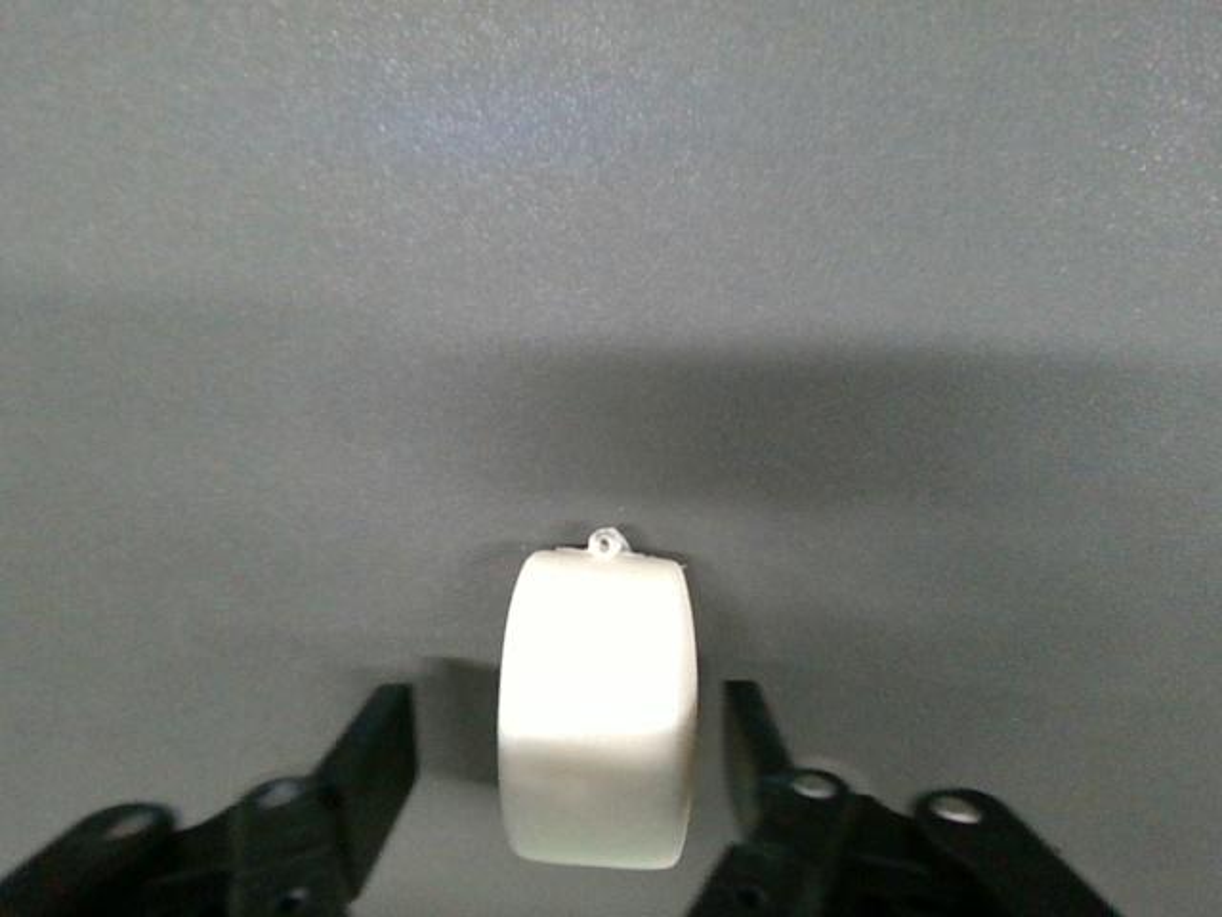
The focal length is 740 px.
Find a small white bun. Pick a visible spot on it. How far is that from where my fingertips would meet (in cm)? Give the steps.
Where the fingertips would meet: pixel (570, 746), depth ≈ 16.4 cm
Small white bun: pixel (596, 698), depth ≈ 13.5 cm
Ahead = object depth - fingertip depth = 13.5 - 16.4 = -2.9 cm
Right of the fingertips ≈ 0.7 cm
Down from the fingertips ≈ -2.0 cm
Total distance = √(ahead² + right² + down²) = √((-2.9)² + 0.7² + (-2.0)²) = 3.6 cm
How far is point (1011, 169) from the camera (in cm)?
13.3
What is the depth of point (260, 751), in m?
0.18
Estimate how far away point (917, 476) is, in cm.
15.0
